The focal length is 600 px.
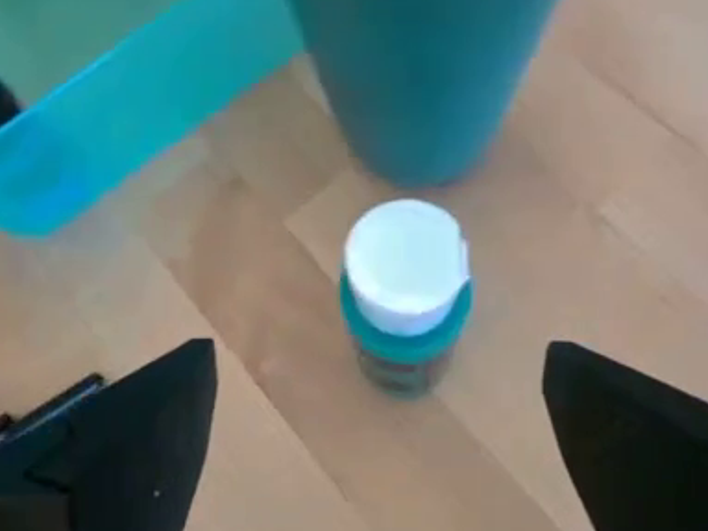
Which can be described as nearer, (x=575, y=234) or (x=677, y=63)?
(x=575, y=234)

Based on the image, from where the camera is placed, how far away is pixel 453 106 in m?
0.177

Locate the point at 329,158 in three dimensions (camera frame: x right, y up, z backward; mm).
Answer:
(-10, 45, -252)

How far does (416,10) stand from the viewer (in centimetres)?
13.2

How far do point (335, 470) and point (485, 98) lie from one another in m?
0.133

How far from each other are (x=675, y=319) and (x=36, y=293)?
0.814 feet

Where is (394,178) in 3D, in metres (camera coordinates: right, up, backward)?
(0.016, 0.034, -0.238)

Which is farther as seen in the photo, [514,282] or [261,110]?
[261,110]

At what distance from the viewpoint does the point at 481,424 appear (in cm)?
21.2

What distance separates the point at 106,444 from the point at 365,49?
0.118 m

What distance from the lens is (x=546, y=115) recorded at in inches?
9.85

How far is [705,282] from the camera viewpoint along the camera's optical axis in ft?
0.729

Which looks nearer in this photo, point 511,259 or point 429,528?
point 429,528

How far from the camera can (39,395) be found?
0.750ft

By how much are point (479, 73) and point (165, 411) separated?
12.3 centimetres

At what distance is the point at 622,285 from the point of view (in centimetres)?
22.4

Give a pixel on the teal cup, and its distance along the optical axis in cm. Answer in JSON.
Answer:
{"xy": [416, 47], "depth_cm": 14.6}

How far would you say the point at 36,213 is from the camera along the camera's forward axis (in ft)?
0.768

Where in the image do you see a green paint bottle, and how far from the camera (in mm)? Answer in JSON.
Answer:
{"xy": [402, 287], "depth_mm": 129}
